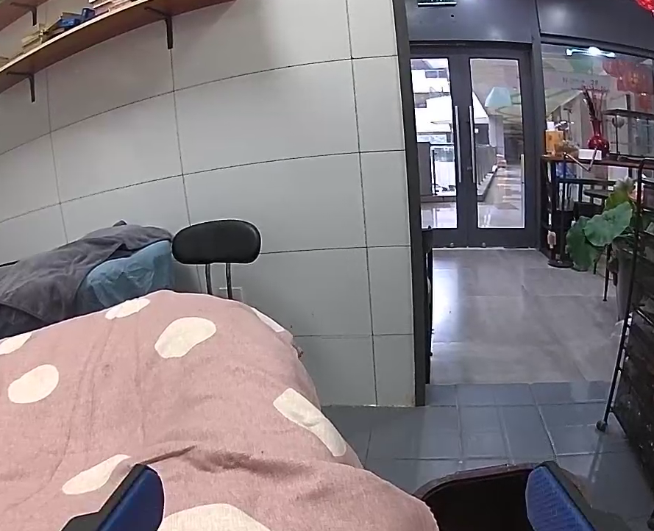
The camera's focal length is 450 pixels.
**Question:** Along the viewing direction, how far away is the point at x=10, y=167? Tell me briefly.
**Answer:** Somewhere near 1.60 metres.

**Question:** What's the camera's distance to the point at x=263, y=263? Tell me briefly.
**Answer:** About 1.50 metres.

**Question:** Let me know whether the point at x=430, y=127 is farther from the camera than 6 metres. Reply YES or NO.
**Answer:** NO.

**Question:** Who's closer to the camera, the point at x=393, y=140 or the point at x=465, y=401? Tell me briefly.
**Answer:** Looks like the point at x=393, y=140.

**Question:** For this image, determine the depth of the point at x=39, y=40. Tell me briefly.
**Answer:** 1.25 metres from the camera.

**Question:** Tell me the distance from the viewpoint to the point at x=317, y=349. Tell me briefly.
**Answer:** Somewhere near 1.54 metres.

